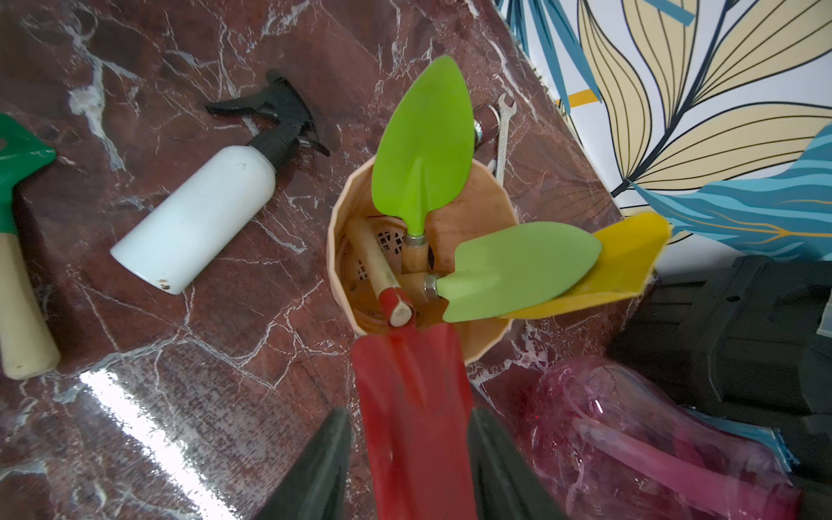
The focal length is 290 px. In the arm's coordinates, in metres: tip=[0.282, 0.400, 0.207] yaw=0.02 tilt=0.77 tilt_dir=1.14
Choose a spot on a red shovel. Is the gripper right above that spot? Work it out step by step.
Red shovel: at (414, 404)
Where the gripper would land: (364, 386)
Error right in the picture ≈ 0.025 m
Error up in the picture ≈ -0.008 m
Picture right, in the arm's axes = (cos(yaw), sin(yaw)) = (cos(0.02), sin(0.02)) = (1.000, 0.020)
Picture up, in the arm's axes = (-sin(yaw), cos(yaw)) = (-0.020, 1.000)
Move = error right × picture right + error up × picture up = 0.025 × (1.000, 0.020) + (-0.008) × (-0.020, 1.000) = (0.025, -0.007) m
New position = tip + move = (0.282, 0.400) + (0.025, -0.007) = (0.307, 0.393) m
Length of the move = √(0.025² + (-0.007)²) = 0.026 m
Lined up (within 0.02 m)? 0.026 ≥ 0.02, so no
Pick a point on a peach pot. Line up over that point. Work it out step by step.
Peach pot: at (486, 332)
Where the gripper would land: (364, 386)
Error right in the picture ≈ 0.085 m
Error up in the picture ≈ 0.024 m
Picture right, in the arm's axes = (cos(yaw), sin(yaw)) = (cos(0.02), sin(0.02)) = (1.000, 0.020)
Picture up, in the arm's axes = (-sin(yaw), cos(yaw)) = (-0.020, 1.000)
Move = error right × picture right + error up × picture up = 0.085 × (1.000, 0.020) + 0.024 × (-0.020, 1.000) = (0.085, 0.026) m
New position = tip + move = (0.282, 0.400) + (0.085, 0.026) = (0.367, 0.426) m
Length of the move = √(0.085² + 0.026²) = 0.089 m
Lined up before the move (within 0.02 m)? 0.089 ≥ 0.02, so no
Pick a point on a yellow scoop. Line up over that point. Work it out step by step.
Yellow scoop: at (626, 261)
Where the gripper would land: (364, 386)
Error right in the picture ≈ 0.108 m
Error up in the picture ≈ 0.057 m
Picture right, in the arm's axes = (cos(yaw), sin(yaw)) = (cos(0.02), sin(0.02)) = (1.000, 0.020)
Picture up, in the arm's axes = (-sin(yaw), cos(yaw)) = (-0.020, 1.000)
Move = error right × picture right + error up × picture up = 0.108 × (1.000, 0.020) + 0.057 × (-0.020, 1.000) = (0.107, 0.059) m
New position = tip + move = (0.282, 0.400) + (0.107, 0.059) = (0.389, 0.459) m
Length of the move = √(0.107² + 0.059²) = 0.122 m
Lined up before the move (within 0.02 m)? 0.122 ≥ 0.02, so no
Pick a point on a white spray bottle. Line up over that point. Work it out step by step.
White spray bottle: at (193, 216)
Where the gripper would land: (364, 386)
Error right in the picture ≈ -0.106 m
Error up in the picture ≈ 0.097 m
Picture right, in the arm's axes = (cos(yaw), sin(yaw)) = (cos(0.02), sin(0.02)) = (1.000, 0.020)
Picture up, in the arm's axes = (-sin(yaw), cos(yaw)) = (-0.020, 1.000)
Move = error right × picture right + error up × picture up = -0.106 × (1.000, 0.020) + 0.097 × (-0.020, 1.000) = (-0.108, 0.095) m
New position = tip + move = (0.282, 0.400) + (-0.108, 0.095) = (0.174, 0.495) m
Length of the move = √((-0.108)² + 0.095²) = 0.144 m
Lined up before the move (within 0.02 m)? 0.144 ≥ 0.02, so no
